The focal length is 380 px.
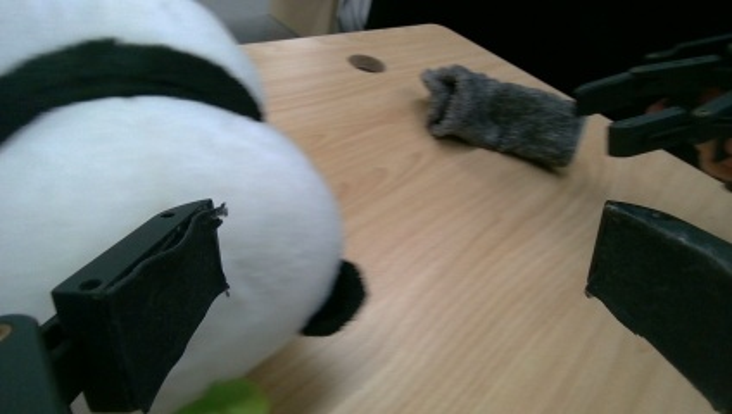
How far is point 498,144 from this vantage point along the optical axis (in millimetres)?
385

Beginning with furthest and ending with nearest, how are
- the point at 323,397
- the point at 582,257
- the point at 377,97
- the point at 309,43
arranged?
the point at 309,43
the point at 377,97
the point at 582,257
the point at 323,397

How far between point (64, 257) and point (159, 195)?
28mm

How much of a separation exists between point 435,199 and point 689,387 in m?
0.206

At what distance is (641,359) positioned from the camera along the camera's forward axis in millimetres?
243

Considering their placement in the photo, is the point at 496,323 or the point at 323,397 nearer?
the point at 323,397

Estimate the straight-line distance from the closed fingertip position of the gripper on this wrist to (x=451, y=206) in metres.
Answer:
0.208

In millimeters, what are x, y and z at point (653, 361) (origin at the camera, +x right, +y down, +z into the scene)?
(189, 102, 245)

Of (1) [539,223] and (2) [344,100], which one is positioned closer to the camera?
(1) [539,223]

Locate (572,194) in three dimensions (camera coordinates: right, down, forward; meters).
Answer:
(0.202, -0.013, 0.365)

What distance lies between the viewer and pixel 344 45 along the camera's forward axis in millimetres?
495

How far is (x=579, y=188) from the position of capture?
1.229ft

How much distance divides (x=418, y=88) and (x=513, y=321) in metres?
0.305

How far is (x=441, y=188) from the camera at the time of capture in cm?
32.5

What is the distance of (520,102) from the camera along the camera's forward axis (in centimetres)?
37.2

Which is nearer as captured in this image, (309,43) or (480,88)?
(480,88)

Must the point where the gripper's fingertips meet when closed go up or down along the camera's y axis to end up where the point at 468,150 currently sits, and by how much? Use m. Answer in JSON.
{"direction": "up", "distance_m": 0.059}

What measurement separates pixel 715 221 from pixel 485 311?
0.325m

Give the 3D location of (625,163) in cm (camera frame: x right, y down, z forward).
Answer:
(30.6, -5.2, 43.9)

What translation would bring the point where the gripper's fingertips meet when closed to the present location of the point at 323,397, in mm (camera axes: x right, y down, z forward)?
(-31, 92, 73)

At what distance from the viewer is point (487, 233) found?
297 mm

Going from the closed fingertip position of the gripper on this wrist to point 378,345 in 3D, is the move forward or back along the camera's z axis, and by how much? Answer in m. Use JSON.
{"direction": "forward", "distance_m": 0.099}

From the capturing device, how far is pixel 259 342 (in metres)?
0.132

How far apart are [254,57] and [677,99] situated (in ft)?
1.287

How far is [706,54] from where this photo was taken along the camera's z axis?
0.263 metres

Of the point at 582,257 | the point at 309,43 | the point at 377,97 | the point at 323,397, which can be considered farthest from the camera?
the point at 309,43

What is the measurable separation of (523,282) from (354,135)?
0.193 meters
